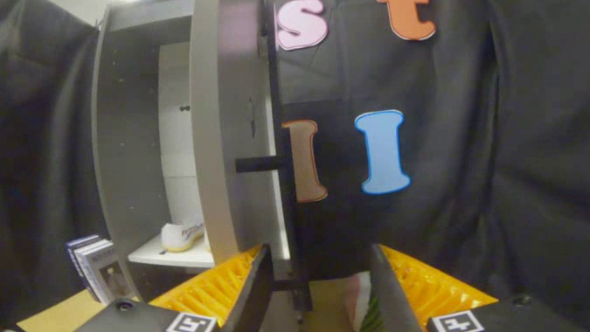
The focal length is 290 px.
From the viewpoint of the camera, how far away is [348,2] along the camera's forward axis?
2.509 feet

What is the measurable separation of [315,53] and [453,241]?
2.861 ft

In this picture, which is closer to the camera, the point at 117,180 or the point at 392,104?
the point at 117,180

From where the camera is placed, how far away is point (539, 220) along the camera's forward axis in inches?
22.53

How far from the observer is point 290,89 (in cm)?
87.3

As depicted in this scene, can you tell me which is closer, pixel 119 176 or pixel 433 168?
pixel 119 176

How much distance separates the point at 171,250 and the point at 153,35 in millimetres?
591

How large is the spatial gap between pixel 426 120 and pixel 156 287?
0.934 meters

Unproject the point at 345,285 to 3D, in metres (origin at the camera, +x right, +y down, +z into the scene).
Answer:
(0.149, 0.444, 0.839)

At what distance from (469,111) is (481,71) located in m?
0.148

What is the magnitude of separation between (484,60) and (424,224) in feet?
2.062

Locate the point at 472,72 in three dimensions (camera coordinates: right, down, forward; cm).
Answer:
(51.5, -30.5, 67.6)

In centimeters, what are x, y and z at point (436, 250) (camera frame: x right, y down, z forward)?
(48.1, 35.6, 88.1)

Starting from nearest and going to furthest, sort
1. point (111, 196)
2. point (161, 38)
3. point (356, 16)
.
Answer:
point (111, 196)
point (161, 38)
point (356, 16)

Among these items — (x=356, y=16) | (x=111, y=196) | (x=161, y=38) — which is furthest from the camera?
(x=356, y=16)

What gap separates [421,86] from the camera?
765 mm

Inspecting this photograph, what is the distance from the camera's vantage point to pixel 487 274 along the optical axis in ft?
2.780

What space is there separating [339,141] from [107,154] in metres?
0.642

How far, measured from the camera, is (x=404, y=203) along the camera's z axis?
2.837 feet

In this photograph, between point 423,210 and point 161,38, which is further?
point 423,210

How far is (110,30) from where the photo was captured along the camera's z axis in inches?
18.60

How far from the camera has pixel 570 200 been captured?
461 mm

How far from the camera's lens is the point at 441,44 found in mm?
705
